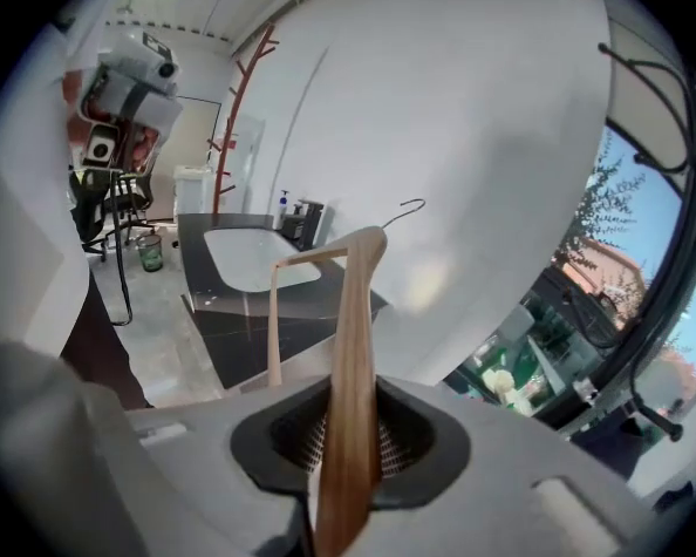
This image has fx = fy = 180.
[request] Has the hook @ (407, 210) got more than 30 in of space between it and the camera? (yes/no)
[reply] no
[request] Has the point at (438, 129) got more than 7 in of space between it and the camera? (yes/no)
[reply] yes
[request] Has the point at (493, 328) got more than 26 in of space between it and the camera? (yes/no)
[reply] no
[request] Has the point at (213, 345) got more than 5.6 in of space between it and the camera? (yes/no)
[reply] yes
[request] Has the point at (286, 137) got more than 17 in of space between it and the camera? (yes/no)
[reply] yes
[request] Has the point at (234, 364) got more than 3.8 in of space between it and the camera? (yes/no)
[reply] yes
